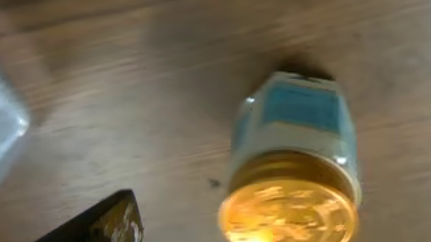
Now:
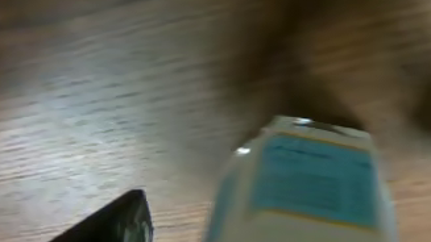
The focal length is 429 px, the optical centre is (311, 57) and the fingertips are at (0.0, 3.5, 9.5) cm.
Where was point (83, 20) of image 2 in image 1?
[144, 10]
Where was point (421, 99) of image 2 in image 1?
[371, 58]
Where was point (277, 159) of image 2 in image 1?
[277, 96]
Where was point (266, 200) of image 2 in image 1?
[273, 116]
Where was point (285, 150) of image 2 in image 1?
[282, 91]
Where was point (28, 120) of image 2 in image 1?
[100, 83]
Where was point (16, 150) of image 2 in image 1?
[90, 106]
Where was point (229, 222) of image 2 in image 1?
[247, 134]
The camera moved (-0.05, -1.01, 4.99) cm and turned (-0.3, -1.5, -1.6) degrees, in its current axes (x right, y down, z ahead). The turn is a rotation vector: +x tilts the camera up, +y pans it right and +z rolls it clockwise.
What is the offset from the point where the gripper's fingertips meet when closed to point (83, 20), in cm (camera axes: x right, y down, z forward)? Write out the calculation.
In image 1: (144, 10)
Lens distortion: small
Corrected for the turn = (144, 10) rotated by (0.3, 1.5, 1.6) degrees = (158, 4)
Shift in x = 158 − 83 = 75 px
Pixels from centre = 158 − 311 = -153 px
Depth = (focal length × move right − pixels from centre × move ahead) ÷ shift = (429 × (-0.05) − (-153) × 4.99) ÷ 75 = (-21.45 − (-763.47)) ÷ 75 = 742.02 ÷ 75 = 9.9 cm
Right of the camera = (x − centre x) × depth ÷ focal length = (83 − 311) × 9.9 ÷ 429 = -5.3 cm
Down from the camera = (y − centre y) × depth ÷ focal length = (20 − 57) × 9.9 ÷ 429 = -0.9 cm
Offset = (right, down, depth) − fingertips = (-5.3, -0.9, 9.9) − (0.0, 3.5, 9.5) = (-5.3, -4.4, 0.4) cm
If I closed now, would that point be between the fingertips? no
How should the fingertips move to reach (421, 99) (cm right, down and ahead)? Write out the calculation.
In image 1: (371, 58)
Lens distortion: small
Corrected for the turn = (371, 58) rotated by (0.3, 1.5, 1.6) degrees = (382, 58)
Shift in y = 58 − 99 = -41 px
Pixels from centre = 58 − 57 = 1 px
Depth = (focal length × move down − pixels from centre × move ahead) ÷ shift = (429 × (-1.01) − 1 × 4.99) ÷ (-41) = (-433.29 − 4.99) ÷ (-41) = -438.28 ÷ (-41) = 10.7 cm
Right of the camera = (x − centre x) × depth ÷ focal length = (421 − 311) × 10.7 ÷ 429 = 2.7 cm
Down from the camera = (y − centre y) × depth ÷ focal length = (99 − 57) × 10.7 ÷ 429 = 1.0 cm
Offset = (right, down, depth) − fingertips = (2.7, 1.0, 10.7) − (0.0, 3.5, 9.5) = (2.7, -2.5, 1.2) cm
If I closed now, would that point be between the fingertips? no
